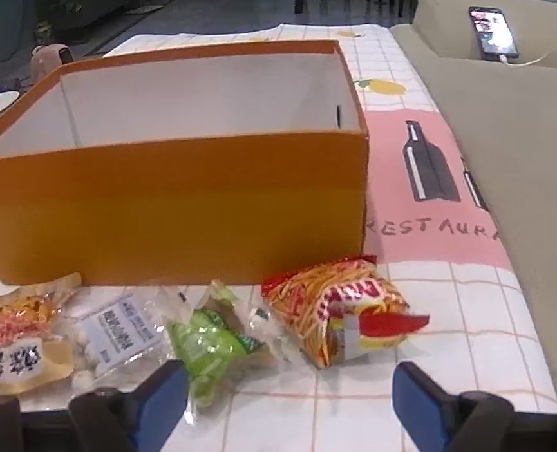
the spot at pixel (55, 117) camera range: 45.6 centimeters.
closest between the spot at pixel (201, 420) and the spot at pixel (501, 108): The spot at pixel (201, 420).
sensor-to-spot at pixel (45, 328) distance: 28.0 centimeters.
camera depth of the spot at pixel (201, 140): 27.3 centimeters.
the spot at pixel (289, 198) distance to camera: 29.6 centimeters.
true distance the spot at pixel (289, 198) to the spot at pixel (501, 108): 45.6 centimeters.
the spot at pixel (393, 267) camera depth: 34.8 centimeters.
